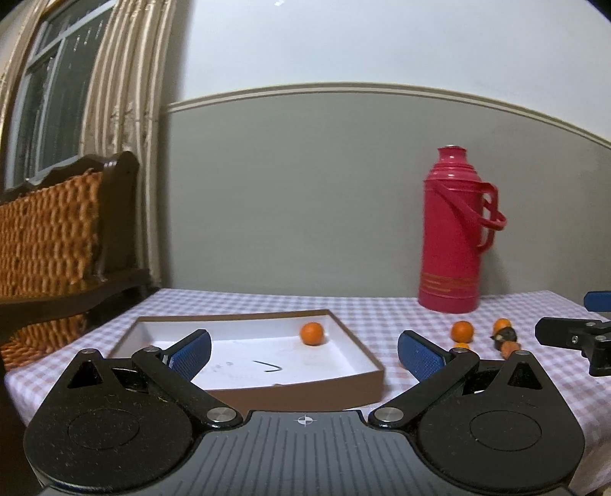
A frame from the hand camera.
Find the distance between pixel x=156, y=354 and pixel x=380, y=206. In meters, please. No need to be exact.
Estimated: 0.68 m.
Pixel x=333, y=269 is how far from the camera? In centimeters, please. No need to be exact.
Estimated at 74 cm.
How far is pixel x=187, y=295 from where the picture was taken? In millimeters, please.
Its depth is about 690 mm.
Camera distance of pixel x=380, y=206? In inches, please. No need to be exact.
27 in or so.
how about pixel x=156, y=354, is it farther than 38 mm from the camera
Yes.
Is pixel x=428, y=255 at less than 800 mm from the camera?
Yes.
